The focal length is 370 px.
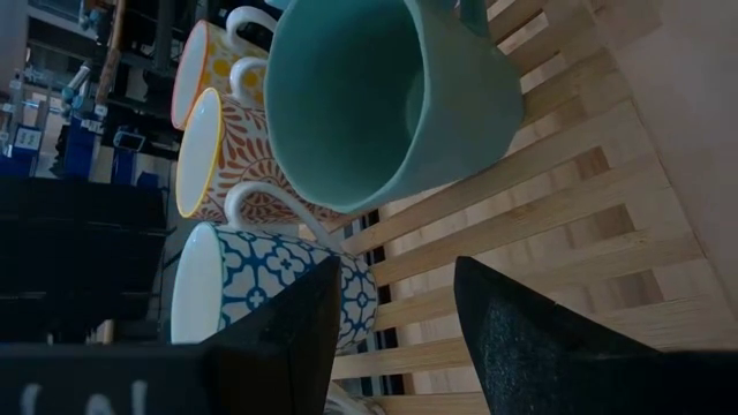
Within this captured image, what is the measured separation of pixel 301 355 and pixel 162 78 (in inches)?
160.14

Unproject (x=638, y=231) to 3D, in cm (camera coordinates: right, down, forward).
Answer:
(10.3, 0.8, 14.3)

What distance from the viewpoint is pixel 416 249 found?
22.5 cm

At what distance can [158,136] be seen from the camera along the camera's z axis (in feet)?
11.46

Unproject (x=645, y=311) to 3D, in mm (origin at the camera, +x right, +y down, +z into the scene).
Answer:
(102, 37, 138)

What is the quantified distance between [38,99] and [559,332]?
4807 millimetres

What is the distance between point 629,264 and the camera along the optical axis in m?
0.14

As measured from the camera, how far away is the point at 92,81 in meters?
3.25

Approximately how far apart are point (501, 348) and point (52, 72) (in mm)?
4855

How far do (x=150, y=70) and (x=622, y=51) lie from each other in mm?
3920

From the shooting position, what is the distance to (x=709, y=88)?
26.6cm

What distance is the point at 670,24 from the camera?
289 millimetres

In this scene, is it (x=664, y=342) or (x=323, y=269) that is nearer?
(x=323, y=269)

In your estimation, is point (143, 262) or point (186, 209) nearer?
point (186, 209)

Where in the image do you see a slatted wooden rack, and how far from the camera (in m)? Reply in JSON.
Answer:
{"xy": [554, 219], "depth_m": 0.168}

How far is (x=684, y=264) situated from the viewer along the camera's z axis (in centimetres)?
13.1

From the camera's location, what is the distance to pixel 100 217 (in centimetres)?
272.1

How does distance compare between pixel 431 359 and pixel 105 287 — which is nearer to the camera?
pixel 431 359
